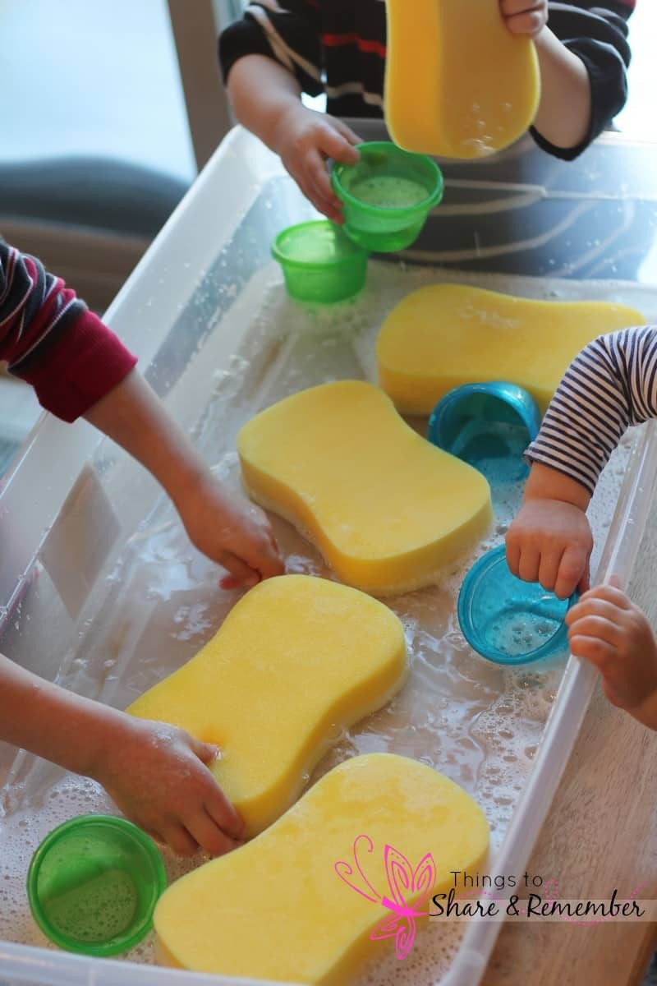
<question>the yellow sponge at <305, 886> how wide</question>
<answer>9.4 centimetres, roughly.</answer>
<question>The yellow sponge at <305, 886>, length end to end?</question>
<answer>I'd say 19.9 centimetres.</answer>
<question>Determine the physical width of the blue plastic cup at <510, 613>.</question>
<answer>That'd be about 8.0 centimetres.</answer>
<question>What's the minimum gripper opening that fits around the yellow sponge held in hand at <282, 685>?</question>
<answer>I'd estimate 10.3 centimetres.</answer>
